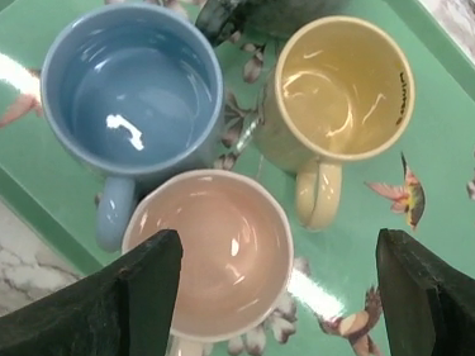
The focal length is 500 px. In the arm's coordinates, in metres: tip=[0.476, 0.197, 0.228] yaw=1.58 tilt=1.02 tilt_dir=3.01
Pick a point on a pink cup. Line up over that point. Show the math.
Pink cup: at (232, 228)
Spot straight below the gripper: (220, 237)
Offset right in the image ≈ 0.007 m
Offset up in the image ≈ 0.007 m
Image right, in the arm's axes = (cos(yaw), sin(yaw)) = (cos(1.58), sin(1.58)) = (-0.009, 1.000)
Image up, in the arm's axes = (-sin(yaw), cos(yaw)) = (-1.000, -0.009)
Move = offset right × image right + offset up × image up = 0.007 × (-0.009, 1.000) + 0.007 × (-1.000, -0.009) = (-0.007, 0.007) m
Goal = tip + move = (0.476, 0.197) + (-0.007, 0.007) = (0.469, 0.204) m
Distance to move = √((-0.007)² + 0.007²) = 0.010 m
Lined up before the move (within 0.02 m)? 0.010 < 0.02, so yes
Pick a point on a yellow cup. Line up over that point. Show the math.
Yellow cup: at (340, 93)
Spot straight below the gripper: (220, 237)
Offset right in the image ≈ 0.084 m
Offset up in the image ≈ 0.104 m
Image right, in the arm's axes = (cos(yaw), sin(yaw)) = (cos(1.58), sin(1.58)) = (-0.009, 1.000)
Image up, in the arm's axes = (-sin(yaw), cos(yaw)) = (-1.000, -0.009)
Move = offset right × image right + offset up × image up = 0.084 × (-0.009, 1.000) + 0.104 × (-1.000, -0.009) = (-0.105, 0.083) m
Goal = tip + move = (0.476, 0.197) + (-0.105, 0.083) = (0.371, 0.280) m
Distance to move = √((-0.105)² + 0.083²) = 0.134 m
Lined up before the move (within 0.02 m)? 0.134 ≥ 0.02, so no
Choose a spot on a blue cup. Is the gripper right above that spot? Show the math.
Blue cup: at (131, 79)
Spot straight below the gripper: (220, 237)
Offset right in the image ≈ -0.059 m
Offset up in the image ≈ 0.098 m
Image right, in the arm's axes = (cos(yaw), sin(yaw)) = (cos(1.58), sin(1.58)) = (-0.009, 1.000)
Image up, in the arm's axes = (-sin(yaw), cos(yaw)) = (-1.000, -0.009)
Move = offset right × image right + offset up × image up = -0.059 × (-0.009, 1.000) + 0.098 × (-1.000, -0.009) = (-0.097, -0.060) m
Goal = tip + move = (0.476, 0.197) + (-0.097, -0.060) = (0.379, 0.137) m
Distance to move = √((-0.097)² + (-0.060)²) = 0.114 m
Lined up (within 0.02 m)? 0.114 ≥ 0.02, so no
